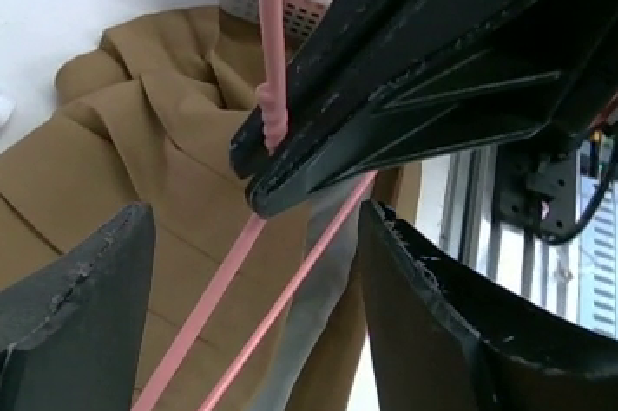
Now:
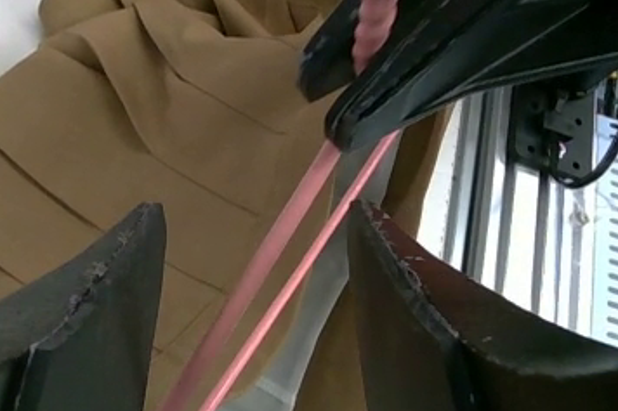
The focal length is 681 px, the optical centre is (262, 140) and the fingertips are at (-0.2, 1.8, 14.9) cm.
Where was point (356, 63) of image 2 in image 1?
[269, 151]
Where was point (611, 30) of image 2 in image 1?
[478, 122]
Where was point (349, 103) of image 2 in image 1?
[260, 181]
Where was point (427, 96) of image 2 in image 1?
[326, 175]
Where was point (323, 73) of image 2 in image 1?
[247, 159]
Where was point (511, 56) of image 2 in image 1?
[396, 143]
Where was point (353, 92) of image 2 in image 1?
[263, 173]
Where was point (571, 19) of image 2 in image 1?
[446, 115]
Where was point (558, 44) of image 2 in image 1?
[437, 133]
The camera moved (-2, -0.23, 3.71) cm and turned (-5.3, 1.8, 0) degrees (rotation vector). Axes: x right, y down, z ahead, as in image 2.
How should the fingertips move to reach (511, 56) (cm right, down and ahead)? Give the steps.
Match in image 1: (396, 143)
Lens distortion: small
With the camera's turn undone = (396, 143) rotated by (5.3, -1.8, 0) degrees = (374, 80)
Disparity in x = 374 − 511 = -137 px
Pixels from centre = 374 − 262 = 112 px
Depth = (focal length × move right − pixels from centre × move ahead) / disparity = (681 × (-2) − 112 × 3.71) / (-137) = (-1362 − 415.52) / (-137) = -1777.52 / (-137) = 13.0 cm
Right of the camera = (x − centre x) × depth / focal length = (511 − 262) × 13.0 / 681 = 4.8 cm
Down from the camera = (y − centre y) × depth / focal length = (56 − 140) × 13.0 / 681 = -1.6 cm
From the fingertips = (right, down, depth) − fingertips = (4.8, -1.6, 13.0) − (-0.2, 1.8, 14.9) = (5.0, -3.4, -1.9) cm
Would the fingertips close on that exact spot? no
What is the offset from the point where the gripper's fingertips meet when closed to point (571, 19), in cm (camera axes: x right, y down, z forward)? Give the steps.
Match in image 1: (446, 115)
Lens distortion: small
With the camera's turn undone = (446, 115) rotated by (5.3, -1.8, 0) degrees = (425, 52)
Disparity in x = 425 − 571 = -146 px
Pixels from centre = 425 − 262 = 163 px
Depth = (focal length × move right − pixels from centre × move ahead) / disparity = (681 × (-2) − 163 × 3.71) / (-146) = (-1362 − 604.73) / (-146) = -1966.73 / (-146) = 13.5 cm
Right of the camera = (x − centre x) × depth / focal length = (571 − 262) × 13.5 / 681 = 6.1 cm
Down from the camera = (y − centre y) × depth / focal length = (19 − 140) × 13.5 / 681 = -2.4 cm
From the fingertips = (right, down, depth) − fingertips = (6.1, -2.4, 13.5) − (-0.2, 1.8, 14.9) = (6.3, -4.2, -1.4) cm
Would the fingertips close on that exact spot? no
